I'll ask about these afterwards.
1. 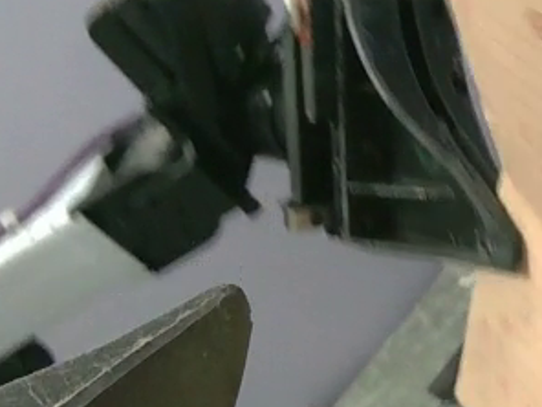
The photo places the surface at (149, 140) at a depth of 16.9 in.
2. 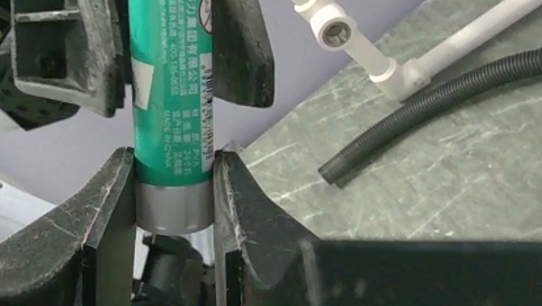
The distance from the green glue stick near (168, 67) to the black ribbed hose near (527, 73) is 19.6 in.
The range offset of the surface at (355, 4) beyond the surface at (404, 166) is 5.4 in.
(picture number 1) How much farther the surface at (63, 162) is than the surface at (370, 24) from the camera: 22.9 in.
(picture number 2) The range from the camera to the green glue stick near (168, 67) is 4.9 in.
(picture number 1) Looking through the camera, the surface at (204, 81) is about 15.3 in away.
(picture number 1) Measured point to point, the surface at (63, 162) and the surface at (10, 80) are 3.6 in apart.
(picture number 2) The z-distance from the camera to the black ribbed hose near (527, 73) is 21.6 in.
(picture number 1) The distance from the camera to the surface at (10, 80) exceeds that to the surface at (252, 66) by 18.4 in.
